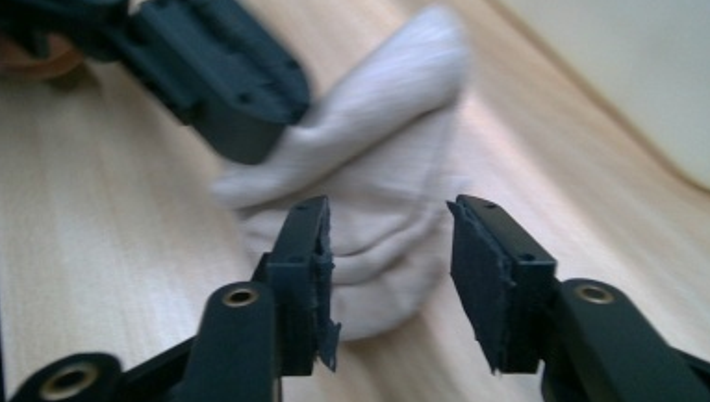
**Question:** Given the point at (x=590, y=54) and the point at (x=106, y=34), return the one farther from the camera.
**Answer:** point at (x=590, y=54)

**Question:** Which one is more distant from the lens: the point at (x=164, y=360) or the point at (x=655, y=226)?
**Answer:** point at (x=655, y=226)

**Question:** Compute the depth of the point at (x=65, y=156) in camera coordinates. Use centimetres.
**Answer:** 16.4

